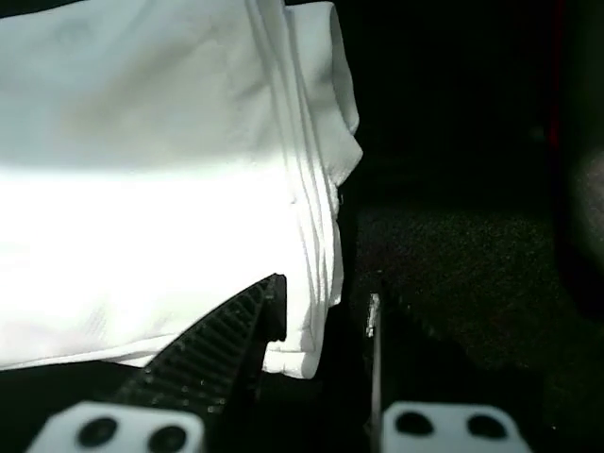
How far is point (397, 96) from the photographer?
0.547 feet

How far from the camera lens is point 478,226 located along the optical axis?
0.169m

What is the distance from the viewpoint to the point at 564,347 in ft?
0.557

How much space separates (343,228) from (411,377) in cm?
9.1

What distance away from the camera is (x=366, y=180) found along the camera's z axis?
17.2 centimetres

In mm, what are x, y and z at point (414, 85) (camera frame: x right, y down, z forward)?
(45, -52, 165)

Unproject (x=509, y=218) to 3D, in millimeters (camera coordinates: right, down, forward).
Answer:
(82, -1, 167)

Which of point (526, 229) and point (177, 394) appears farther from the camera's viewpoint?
point (526, 229)

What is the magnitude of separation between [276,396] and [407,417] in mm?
124

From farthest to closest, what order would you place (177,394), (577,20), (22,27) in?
(22,27), (577,20), (177,394)

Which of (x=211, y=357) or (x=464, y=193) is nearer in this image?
(x=211, y=357)

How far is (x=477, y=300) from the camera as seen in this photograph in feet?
0.565

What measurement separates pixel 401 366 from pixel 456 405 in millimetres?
14

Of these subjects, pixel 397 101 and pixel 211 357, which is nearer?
pixel 211 357

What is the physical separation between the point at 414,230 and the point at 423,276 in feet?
0.063

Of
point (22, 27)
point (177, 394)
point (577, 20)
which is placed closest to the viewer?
point (177, 394)

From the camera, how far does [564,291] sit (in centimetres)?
16.8

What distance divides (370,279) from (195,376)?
0.101m

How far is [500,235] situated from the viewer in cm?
16.8

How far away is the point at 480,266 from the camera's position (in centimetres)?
17.0

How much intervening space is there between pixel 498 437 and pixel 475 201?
11.1cm

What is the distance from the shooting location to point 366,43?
166mm

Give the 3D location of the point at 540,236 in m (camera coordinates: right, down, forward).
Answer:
(0.093, 0.006, 0.166)
